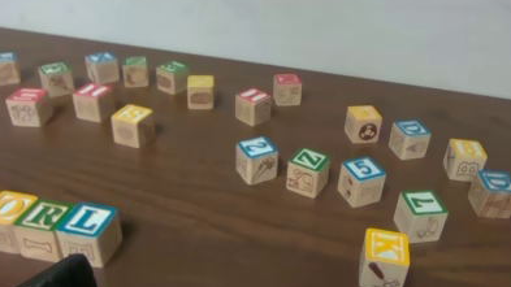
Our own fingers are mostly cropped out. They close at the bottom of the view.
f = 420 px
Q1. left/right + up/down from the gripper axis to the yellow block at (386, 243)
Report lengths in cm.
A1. 6cm to the right, 13cm down.

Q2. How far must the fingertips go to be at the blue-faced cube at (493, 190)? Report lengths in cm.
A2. 32cm.

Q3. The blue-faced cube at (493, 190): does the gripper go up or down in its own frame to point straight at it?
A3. Down.

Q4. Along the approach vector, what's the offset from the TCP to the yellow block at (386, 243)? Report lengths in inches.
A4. 7in.

